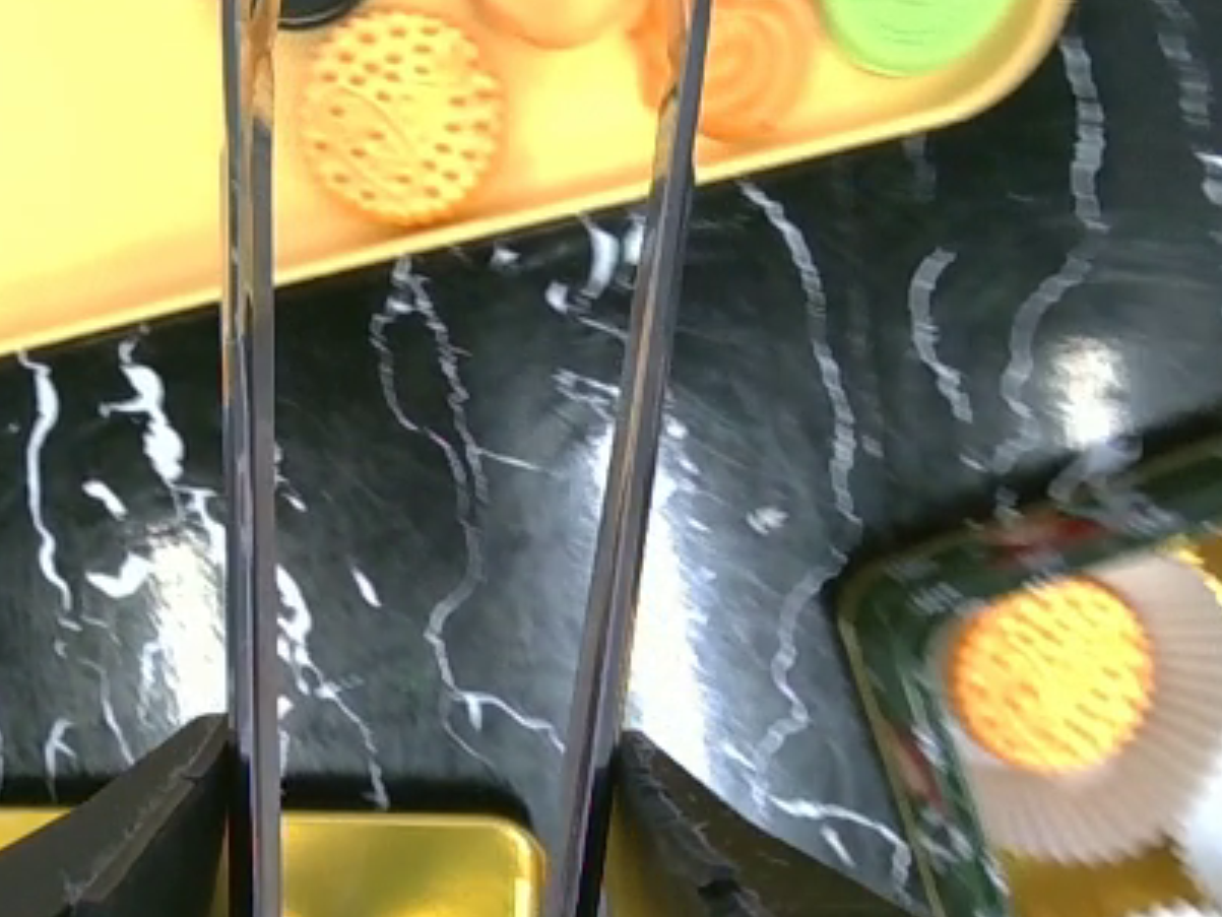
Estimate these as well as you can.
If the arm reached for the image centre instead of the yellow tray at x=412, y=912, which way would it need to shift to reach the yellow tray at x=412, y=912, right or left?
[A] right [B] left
B
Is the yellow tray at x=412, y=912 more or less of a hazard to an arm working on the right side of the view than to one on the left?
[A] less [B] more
A
